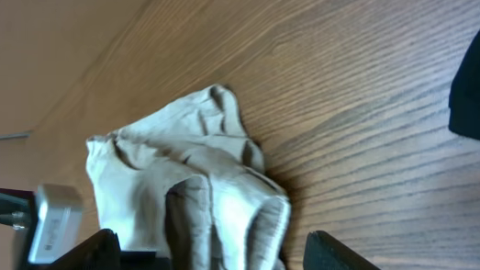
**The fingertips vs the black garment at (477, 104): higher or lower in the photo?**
In the photo, the fingertips appear lower than the black garment at (477, 104).

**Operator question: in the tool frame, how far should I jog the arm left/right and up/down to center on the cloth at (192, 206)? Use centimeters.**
It's 1.9 cm to the left and 11.2 cm down.

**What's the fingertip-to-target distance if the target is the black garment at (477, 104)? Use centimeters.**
It's 19.0 cm.

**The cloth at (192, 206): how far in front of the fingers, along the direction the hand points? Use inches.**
Still 6.5 in.

